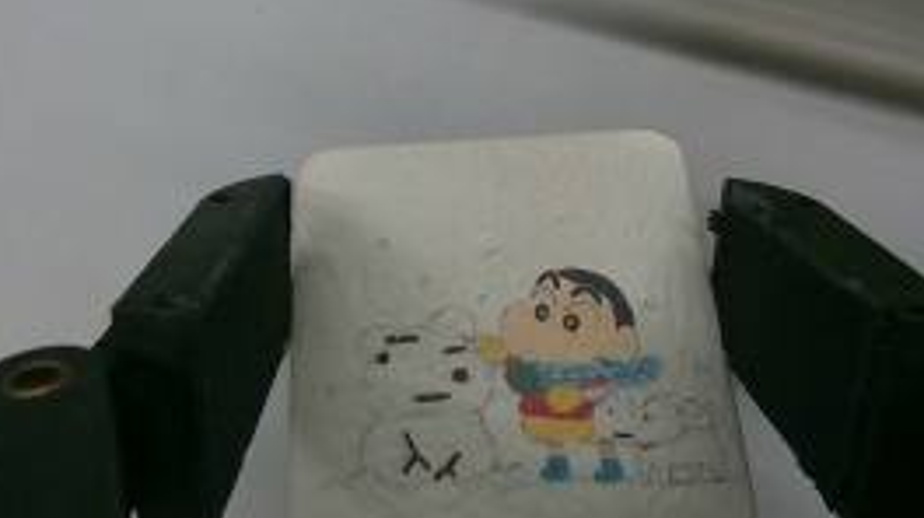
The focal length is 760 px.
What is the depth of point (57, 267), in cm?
15.8
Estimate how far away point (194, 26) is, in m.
0.188
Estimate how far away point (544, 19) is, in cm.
18.0
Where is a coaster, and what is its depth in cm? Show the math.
Location: (512, 421)
Edges: (292, 367), (718, 341)
Size in the image = sqrt((718 - 292)**2 + (367 - 341)**2) = 427 px
Real size ~ 4.8 cm
Distance = focal length * real size / size in the image = 760 * 4.8 / 427 = 8.5 cm
